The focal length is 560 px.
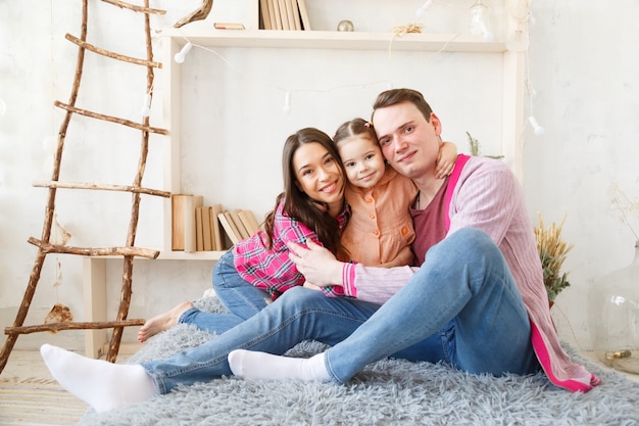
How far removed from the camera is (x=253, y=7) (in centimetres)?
280

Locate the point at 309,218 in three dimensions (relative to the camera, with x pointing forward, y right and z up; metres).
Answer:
(1.83, -0.03, -0.02)

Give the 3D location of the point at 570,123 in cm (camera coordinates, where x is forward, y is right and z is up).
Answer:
(307, 138, 49)

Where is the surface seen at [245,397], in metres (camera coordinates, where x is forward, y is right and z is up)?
(1.32, -0.17, -0.44)

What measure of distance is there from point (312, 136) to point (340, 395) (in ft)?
2.87

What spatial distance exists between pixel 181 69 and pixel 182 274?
1120 mm

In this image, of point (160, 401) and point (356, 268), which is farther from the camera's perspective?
point (356, 268)

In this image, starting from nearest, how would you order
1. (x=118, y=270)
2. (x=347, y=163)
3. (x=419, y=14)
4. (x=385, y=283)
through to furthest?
(x=385, y=283) → (x=347, y=163) → (x=419, y=14) → (x=118, y=270)

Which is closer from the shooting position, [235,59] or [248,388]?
[248,388]

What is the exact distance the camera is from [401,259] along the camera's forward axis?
1793mm

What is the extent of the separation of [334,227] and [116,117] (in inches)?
60.2

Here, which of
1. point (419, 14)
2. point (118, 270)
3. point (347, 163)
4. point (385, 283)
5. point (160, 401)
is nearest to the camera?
point (160, 401)

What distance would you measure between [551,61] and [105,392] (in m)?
2.76

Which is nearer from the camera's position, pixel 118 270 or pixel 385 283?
pixel 385 283

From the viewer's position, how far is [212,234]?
2875mm

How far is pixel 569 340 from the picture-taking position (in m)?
3.15

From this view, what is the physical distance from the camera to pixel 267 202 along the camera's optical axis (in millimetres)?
3082

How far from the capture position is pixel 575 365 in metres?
1.46

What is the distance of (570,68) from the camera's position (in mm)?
3053

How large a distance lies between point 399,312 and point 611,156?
236 centimetres

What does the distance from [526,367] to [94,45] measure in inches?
106

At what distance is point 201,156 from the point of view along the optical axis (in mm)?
3051

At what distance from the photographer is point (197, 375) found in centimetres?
143
